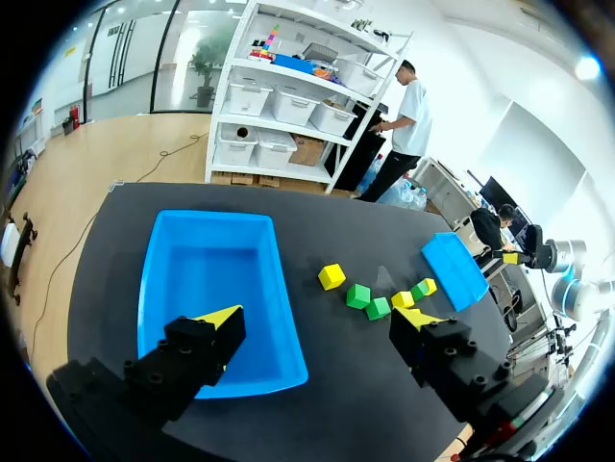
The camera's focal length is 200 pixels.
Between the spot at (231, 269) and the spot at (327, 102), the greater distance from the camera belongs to the spot at (327, 102).
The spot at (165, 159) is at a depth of 136.7 cm.
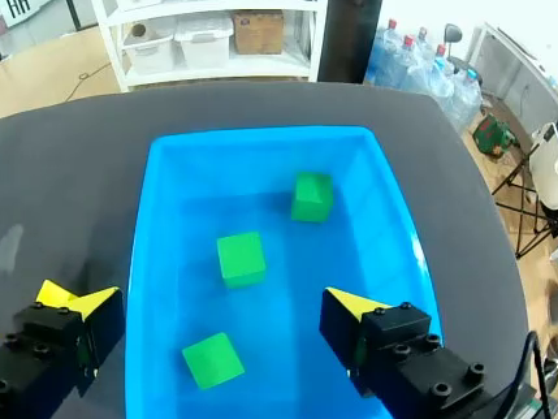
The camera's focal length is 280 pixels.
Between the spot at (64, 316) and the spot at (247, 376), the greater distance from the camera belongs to the spot at (247, 376).
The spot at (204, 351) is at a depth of 14.7 cm.
